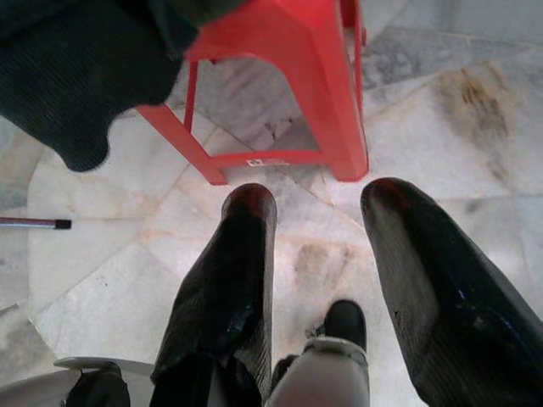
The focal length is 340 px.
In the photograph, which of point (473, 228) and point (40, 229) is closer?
point (473, 228)

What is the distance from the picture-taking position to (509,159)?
0.60m

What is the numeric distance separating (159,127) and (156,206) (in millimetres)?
300

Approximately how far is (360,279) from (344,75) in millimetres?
387

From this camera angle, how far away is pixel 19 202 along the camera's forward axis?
0.88m

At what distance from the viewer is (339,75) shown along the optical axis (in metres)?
0.37

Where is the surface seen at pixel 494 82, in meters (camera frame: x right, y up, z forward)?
(0.414, 0.222, 0.635)

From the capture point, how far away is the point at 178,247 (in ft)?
2.39

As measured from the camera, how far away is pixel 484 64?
2.115ft

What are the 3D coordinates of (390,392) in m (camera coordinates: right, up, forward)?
(0.203, -0.325, 0.583)

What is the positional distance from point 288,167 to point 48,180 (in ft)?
2.03

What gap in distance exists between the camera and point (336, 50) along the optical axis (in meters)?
0.33

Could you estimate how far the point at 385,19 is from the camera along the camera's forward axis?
0.71 meters

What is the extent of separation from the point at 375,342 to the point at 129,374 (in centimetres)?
40.6

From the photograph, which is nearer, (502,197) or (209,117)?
(502,197)

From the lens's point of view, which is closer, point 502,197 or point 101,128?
point 101,128

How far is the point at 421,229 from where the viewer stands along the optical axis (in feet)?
0.23

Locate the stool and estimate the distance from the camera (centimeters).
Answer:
(292,80), 35.6 centimeters
